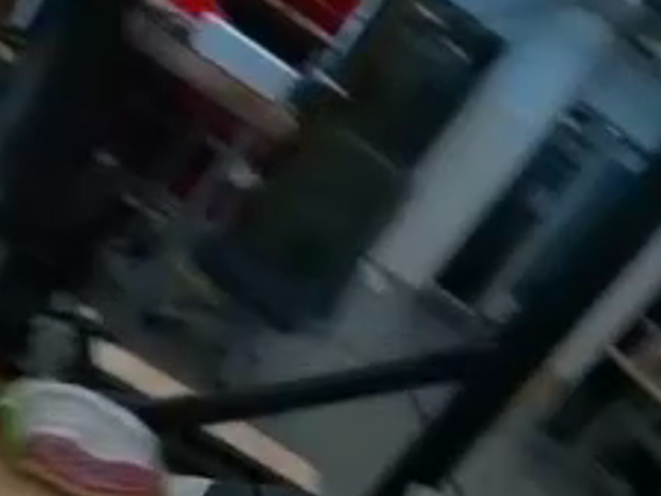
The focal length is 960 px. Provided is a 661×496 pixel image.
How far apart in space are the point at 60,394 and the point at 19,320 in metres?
0.10

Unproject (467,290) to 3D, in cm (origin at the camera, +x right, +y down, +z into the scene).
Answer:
(66.8, 22.7, 500.5)

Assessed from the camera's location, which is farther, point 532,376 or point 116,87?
point 532,376

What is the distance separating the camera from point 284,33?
4674mm

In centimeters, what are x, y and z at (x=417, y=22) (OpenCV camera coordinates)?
(38.2, -105.6, 480.7)

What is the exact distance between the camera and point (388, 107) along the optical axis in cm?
484.2

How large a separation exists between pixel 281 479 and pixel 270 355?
11.505ft

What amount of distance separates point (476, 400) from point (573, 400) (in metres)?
5.38

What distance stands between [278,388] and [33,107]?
0.31 m

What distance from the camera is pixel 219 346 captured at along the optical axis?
164.39 inches

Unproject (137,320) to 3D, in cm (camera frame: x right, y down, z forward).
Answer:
(-80.6, 29.6, 389.1)

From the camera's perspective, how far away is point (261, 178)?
14.532ft

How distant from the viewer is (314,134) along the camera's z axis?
4.49 metres

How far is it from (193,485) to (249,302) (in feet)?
12.03

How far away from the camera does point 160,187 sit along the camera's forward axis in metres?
3.78

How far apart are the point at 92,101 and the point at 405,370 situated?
0.34 meters

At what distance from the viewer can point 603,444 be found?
225.79 inches

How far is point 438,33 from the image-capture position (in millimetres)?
4824

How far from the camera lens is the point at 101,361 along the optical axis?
2.832 feet
